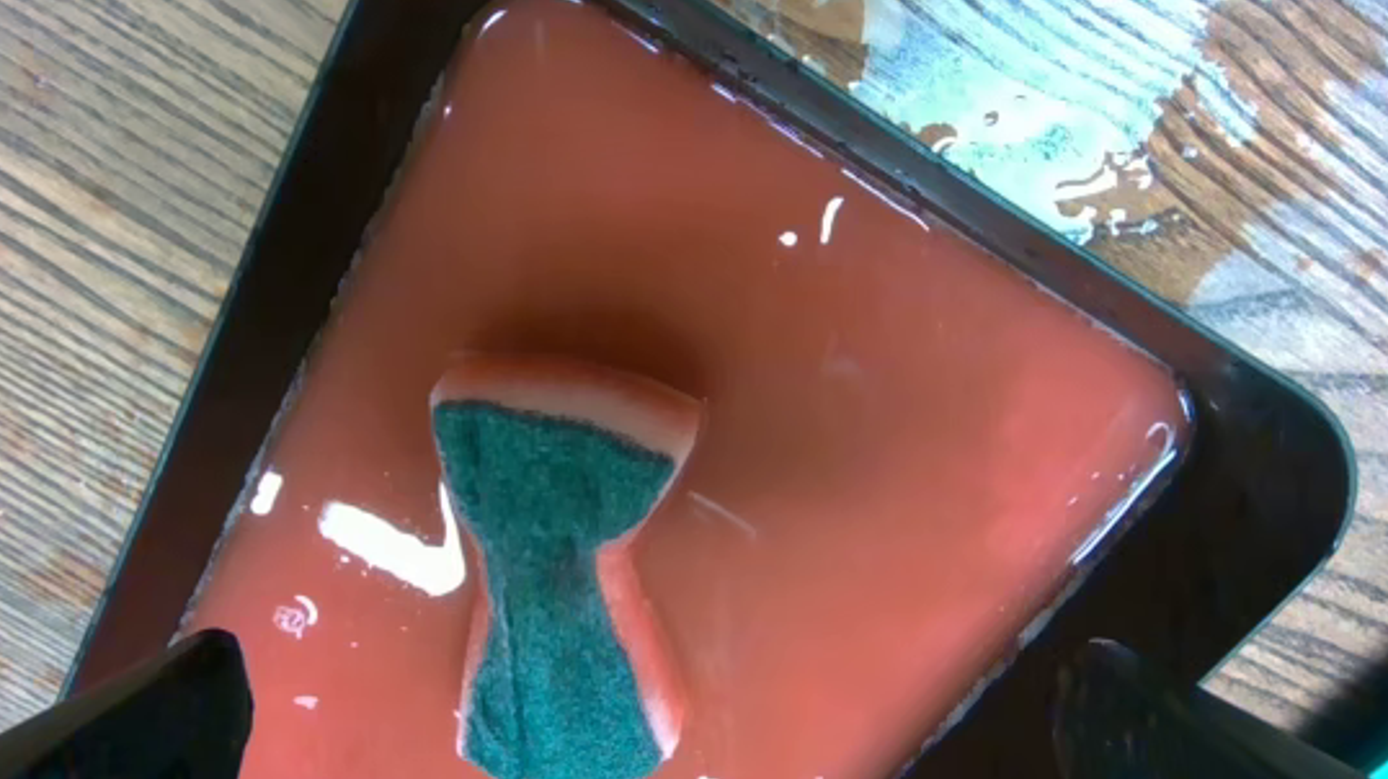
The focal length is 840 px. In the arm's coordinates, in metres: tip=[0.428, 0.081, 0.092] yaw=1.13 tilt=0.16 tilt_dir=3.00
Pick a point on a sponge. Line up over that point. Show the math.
Sponge: pixel (563, 434)
Spot straight below the gripper: (669, 450)
Error right in the image ≈ -0.020 m
Error up in the image ≈ 0.004 m
Image right, in the arm's axes = (cos(yaw), sin(yaw)) = (cos(1.13), sin(1.13)) = (0.427, 0.904)
Image up, in the arm's axes = (-sin(yaw), cos(yaw)) = (-0.904, 0.427)
Move = error right · image right + error up · image up = -0.020 · (0.427, 0.904) + 0.004 · (-0.904, 0.427) = (-0.012, -0.016) m
Goal = tip + move = (0.428, 0.081) + (-0.012, -0.016) = (0.416, 0.065) m
Length of the move = √((-0.012)² + (-0.016)²) = 0.02000 m
Lined up already (within 0.02 m)? 0.02000 ≥ 0.02, so no
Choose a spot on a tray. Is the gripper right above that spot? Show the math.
Tray: pixel (1234, 535)
Spot straight below the gripper: (669, 450)
Error right in the image ≈ 0.115 m
Error up in the image ≈ -0.018 m
Image right, in the arm's axes = (cos(yaw), sin(yaw)) = (cos(1.13), sin(1.13)) = (0.427, 0.904)
Image up, in the arm's axes = (-sin(yaw), cos(yaw)) = (-0.904, 0.427)
Move = error right · image right + error up · image up = 0.115 · (0.427, 0.904) + (-0.018) · (-0.904, 0.427) = (0.065, 0.096) m
Goal = tip + move = (0.428, 0.081) + (0.065, 0.096) = (0.493, 0.177) m
Length of the move = √(0.065² + 0.096²) = 0.116 m
Lined up (within 0.02 m)? 0.116 ≥ 0.02, so no
